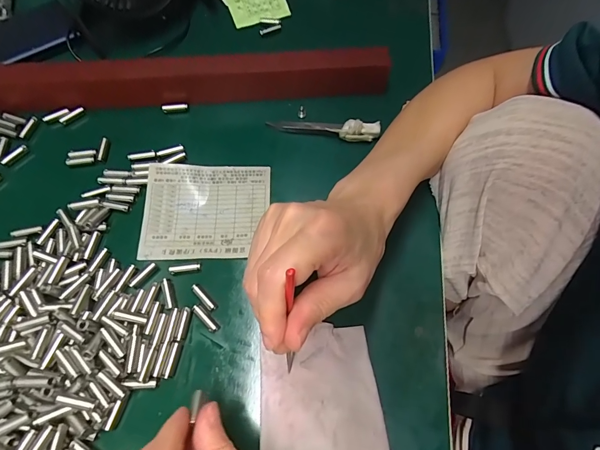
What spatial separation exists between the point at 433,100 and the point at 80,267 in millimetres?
316

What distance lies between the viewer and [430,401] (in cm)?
25.2

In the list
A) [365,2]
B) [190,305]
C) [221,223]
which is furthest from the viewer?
[365,2]

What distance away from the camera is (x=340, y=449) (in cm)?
23.7

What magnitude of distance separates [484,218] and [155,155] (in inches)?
11.10

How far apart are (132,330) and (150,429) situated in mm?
69

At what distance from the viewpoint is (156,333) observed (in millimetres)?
265

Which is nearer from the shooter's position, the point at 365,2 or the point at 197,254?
the point at 197,254

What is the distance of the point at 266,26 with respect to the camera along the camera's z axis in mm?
392

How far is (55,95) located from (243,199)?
0.21m

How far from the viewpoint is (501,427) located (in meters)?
0.32

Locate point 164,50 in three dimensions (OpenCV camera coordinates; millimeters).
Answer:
(-156, -201, 406)

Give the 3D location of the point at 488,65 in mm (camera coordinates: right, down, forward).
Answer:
(159, -134, 297)

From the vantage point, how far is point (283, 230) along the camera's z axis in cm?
17.9

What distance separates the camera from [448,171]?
0.893 feet

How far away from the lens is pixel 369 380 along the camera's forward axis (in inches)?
9.95

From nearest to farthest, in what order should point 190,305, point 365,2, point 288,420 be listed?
point 288,420 → point 190,305 → point 365,2

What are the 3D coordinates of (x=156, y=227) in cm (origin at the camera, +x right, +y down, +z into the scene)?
(-12.4, 0.2, 30.3)

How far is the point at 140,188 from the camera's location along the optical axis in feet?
1.03

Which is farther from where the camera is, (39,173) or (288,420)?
(39,173)

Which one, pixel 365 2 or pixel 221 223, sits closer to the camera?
pixel 221 223

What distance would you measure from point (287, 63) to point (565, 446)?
13.55 inches

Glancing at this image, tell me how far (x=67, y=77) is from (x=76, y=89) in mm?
12
